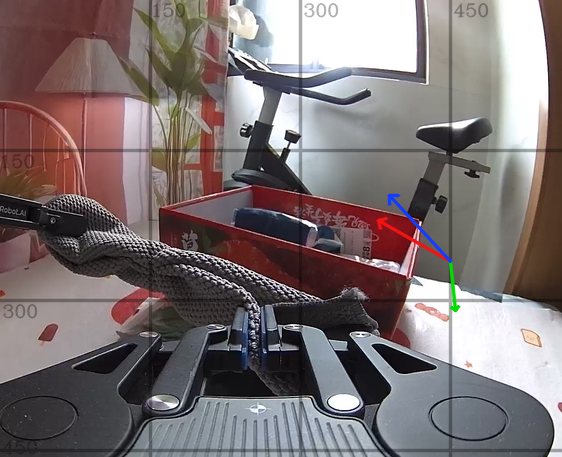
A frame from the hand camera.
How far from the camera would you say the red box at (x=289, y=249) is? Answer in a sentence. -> The red box at (x=289, y=249) sits about 28.7 centimeters away.
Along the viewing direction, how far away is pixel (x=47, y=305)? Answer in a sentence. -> I'd say 33.4 centimeters.
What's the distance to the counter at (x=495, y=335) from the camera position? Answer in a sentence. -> That's 35.7 centimeters.
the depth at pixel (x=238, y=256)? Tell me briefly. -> Roughly 32.0 centimeters.
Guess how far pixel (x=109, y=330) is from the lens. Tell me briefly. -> Maybe 31.9 centimeters.
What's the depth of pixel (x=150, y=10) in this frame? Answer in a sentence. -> I'd estimate 55.4 centimeters.
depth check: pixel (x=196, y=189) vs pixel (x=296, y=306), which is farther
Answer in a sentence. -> The farther one is pixel (x=196, y=189).
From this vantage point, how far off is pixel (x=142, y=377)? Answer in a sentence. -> I'd estimate 7.3 centimeters.
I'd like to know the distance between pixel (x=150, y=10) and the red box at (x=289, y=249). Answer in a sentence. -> I'd say 68.7 centimeters.
